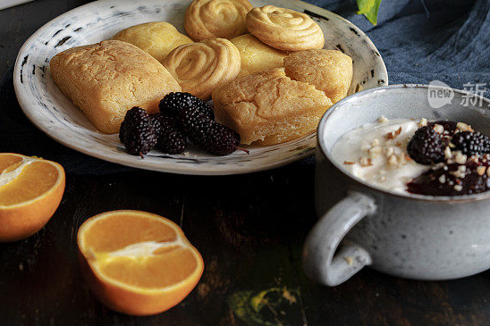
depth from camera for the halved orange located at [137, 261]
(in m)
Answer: 0.561 m
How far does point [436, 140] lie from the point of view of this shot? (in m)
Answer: 0.592 m
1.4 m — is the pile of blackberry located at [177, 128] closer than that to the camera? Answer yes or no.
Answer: Yes
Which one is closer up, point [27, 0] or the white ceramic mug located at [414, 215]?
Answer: The white ceramic mug located at [414, 215]
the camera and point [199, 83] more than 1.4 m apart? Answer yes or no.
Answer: No
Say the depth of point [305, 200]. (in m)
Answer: 0.647 m
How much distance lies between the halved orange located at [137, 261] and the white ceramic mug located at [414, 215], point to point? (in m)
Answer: 0.150 m
